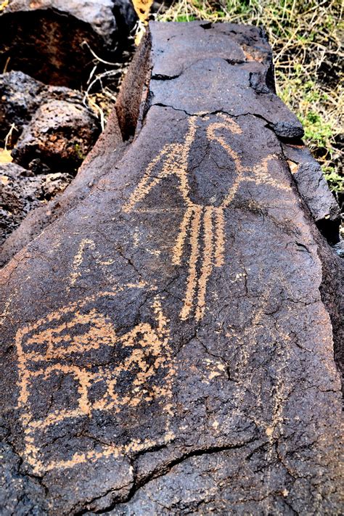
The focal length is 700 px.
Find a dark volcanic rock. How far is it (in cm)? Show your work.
Position in the image: (56, 138)
Opposite edges: (18, 162), (92, 115)
Span in pixels = sqrt((92 - 18)^2 + (162 - 115)^2) = 88 px
Actual span ≈ 18.0 cm
Depth = focal length * actual span / span in pixels = 700 * 18.0 / 88 = 143.2 cm
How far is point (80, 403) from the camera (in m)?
0.857
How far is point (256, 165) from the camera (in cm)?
110.9
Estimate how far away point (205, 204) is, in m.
1.038
